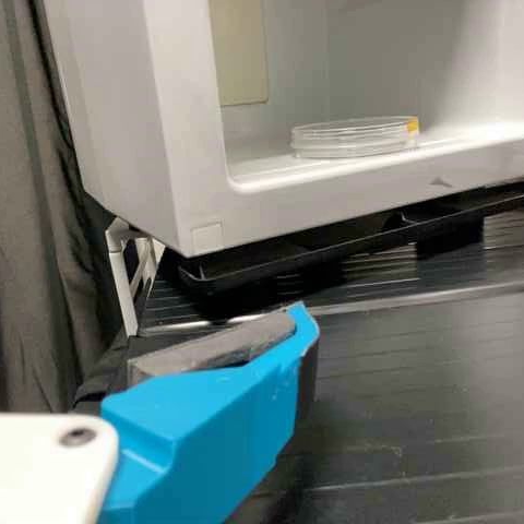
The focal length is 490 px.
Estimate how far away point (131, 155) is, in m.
0.313
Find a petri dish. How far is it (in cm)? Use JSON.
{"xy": [374, 135], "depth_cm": 33.2}
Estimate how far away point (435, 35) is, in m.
0.445
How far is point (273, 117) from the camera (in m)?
0.583
